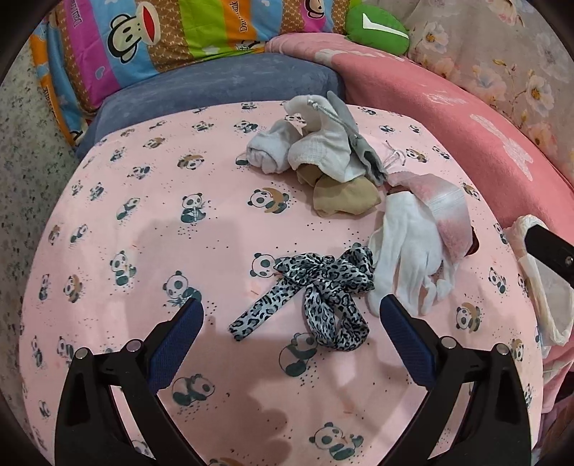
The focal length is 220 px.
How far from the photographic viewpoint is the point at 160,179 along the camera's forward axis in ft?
0.700

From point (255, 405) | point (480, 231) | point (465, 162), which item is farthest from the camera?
point (465, 162)

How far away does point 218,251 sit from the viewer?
0.168m

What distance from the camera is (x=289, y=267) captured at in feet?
0.506

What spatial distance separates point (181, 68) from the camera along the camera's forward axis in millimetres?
546

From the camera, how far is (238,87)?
429mm

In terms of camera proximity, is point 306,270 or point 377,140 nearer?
point 306,270

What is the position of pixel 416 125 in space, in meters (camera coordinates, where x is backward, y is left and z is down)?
(-0.343, -0.243, -0.214)

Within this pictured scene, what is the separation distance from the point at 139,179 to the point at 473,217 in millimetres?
420

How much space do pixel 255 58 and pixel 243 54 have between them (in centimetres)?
11.6

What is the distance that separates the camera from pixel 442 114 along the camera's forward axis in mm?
348

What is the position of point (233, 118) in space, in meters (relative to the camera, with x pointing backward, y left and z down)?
(-0.290, 0.088, -0.175)

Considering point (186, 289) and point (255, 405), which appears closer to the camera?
point (255, 405)

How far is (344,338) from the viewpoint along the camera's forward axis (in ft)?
0.419

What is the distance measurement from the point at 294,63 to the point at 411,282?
28.15 inches

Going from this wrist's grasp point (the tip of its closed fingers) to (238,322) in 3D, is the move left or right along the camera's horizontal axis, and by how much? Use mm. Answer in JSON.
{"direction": "left", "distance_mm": 36}

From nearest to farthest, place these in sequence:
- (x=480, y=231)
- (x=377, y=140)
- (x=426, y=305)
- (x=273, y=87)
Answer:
1. (x=426, y=305)
2. (x=480, y=231)
3. (x=377, y=140)
4. (x=273, y=87)

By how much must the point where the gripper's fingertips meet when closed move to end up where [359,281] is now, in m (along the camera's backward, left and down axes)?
(-0.009, -0.045, -0.004)

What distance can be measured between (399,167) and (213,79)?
514 mm

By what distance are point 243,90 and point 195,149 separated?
0.307 meters

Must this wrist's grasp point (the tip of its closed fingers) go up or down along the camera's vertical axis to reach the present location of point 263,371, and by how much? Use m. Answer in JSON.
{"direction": "down", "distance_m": 0.054}

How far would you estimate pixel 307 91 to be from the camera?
0.534m

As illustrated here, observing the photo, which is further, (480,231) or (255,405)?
(480,231)

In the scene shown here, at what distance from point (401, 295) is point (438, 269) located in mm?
38

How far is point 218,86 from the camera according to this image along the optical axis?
1.350ft

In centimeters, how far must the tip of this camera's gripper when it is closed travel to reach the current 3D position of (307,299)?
1.6

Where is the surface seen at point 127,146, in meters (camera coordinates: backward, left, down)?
(-0.261, 0.266, -0.143)
